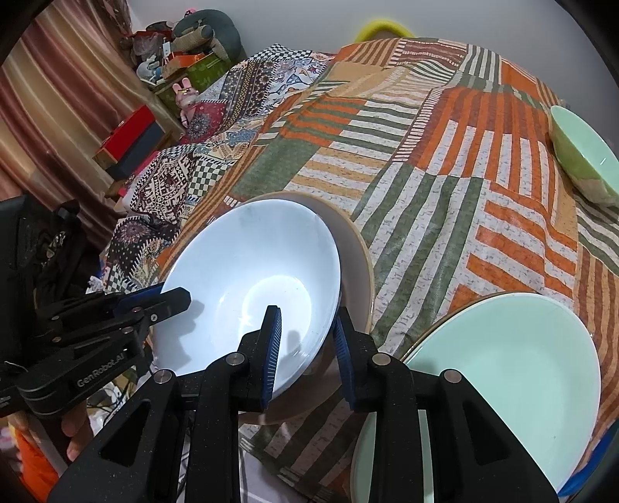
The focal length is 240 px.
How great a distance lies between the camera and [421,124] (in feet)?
0.732

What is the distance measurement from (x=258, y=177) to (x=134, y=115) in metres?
0.855

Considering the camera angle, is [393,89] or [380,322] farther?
[393,89]

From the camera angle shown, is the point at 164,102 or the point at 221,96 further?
the point at 164,102

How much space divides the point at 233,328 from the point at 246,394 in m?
0.115

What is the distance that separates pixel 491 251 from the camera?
0.426 feet

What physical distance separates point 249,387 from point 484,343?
0.132 meters

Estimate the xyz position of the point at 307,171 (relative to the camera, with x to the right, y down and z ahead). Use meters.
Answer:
(0.005, -0.092, 0.246)

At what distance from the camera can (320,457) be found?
115 mm

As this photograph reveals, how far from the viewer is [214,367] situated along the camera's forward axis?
0.235 feet

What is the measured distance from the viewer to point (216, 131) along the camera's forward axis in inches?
27.09

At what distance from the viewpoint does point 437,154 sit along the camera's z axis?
19.8cm

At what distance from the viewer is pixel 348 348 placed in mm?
85

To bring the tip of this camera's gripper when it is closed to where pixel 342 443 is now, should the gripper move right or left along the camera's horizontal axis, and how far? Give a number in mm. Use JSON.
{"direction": "right", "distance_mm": 24}

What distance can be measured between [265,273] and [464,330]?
0.145 meters

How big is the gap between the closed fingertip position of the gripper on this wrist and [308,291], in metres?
0.033

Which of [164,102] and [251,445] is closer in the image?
[251,445]

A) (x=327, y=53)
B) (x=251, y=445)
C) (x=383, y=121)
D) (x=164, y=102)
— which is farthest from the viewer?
(x=164, y=102)

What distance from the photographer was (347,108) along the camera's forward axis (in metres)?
0.278

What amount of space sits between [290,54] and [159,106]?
1.059 meters

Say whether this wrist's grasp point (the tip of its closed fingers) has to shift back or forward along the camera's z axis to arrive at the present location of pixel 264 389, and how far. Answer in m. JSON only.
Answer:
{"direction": "back", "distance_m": 0.061}

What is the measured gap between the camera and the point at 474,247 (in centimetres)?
13.7

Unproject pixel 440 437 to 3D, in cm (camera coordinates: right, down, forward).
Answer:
(4.2, 5.5, 4.8)

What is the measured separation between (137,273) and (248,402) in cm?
53.4

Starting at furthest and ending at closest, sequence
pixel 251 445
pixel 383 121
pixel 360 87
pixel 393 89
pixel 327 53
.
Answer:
pixel 327 53 → pixel 360 87 → pixel 393 89 → pixel 383 121 → pixel 251 445

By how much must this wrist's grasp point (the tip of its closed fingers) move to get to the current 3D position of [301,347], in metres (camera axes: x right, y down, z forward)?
(-0.002, 0.020, 0.013)

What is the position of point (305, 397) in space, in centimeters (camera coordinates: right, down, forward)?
(0.1, 7.5, 11.3)
